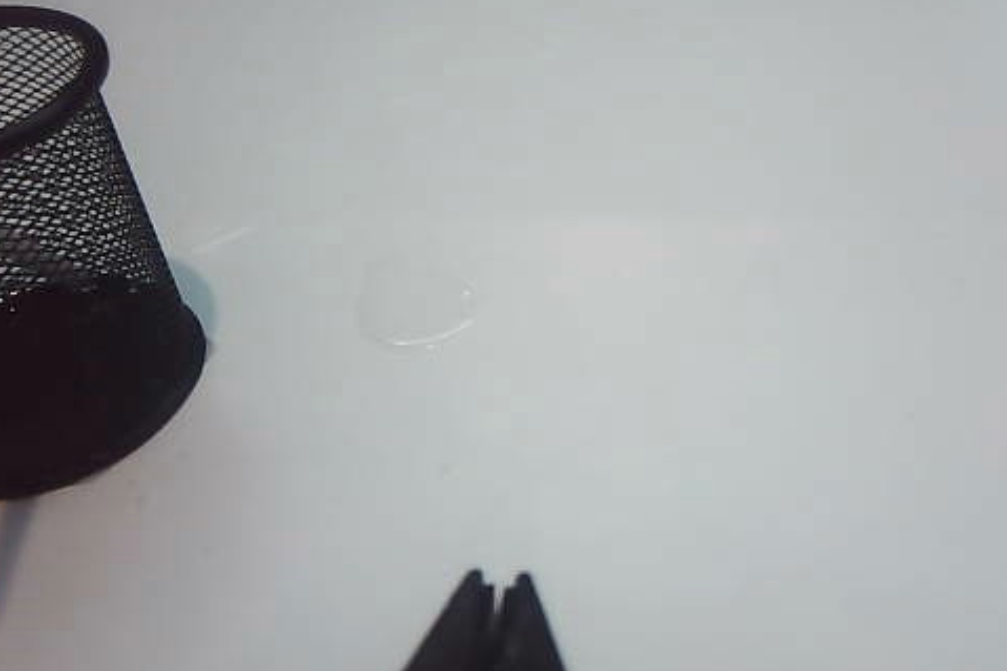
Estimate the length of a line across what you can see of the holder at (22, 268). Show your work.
True size: about 12.4 cm
Opposite edges: (56, 11), (56, 489)
Size in pixels = 489 - 11 = 478 px
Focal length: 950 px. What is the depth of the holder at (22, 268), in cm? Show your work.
Depth = focal length * true size / size in pixels = 950 * 12.4 / 478 = 24.6 cm
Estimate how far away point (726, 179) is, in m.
0.357
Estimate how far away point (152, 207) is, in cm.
35.1
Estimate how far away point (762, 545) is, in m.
0.234
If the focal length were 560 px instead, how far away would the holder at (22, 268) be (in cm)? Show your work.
Depth = focal length * true size / size in pixels = 560 * 12.4 / 478 = 14.5 cm
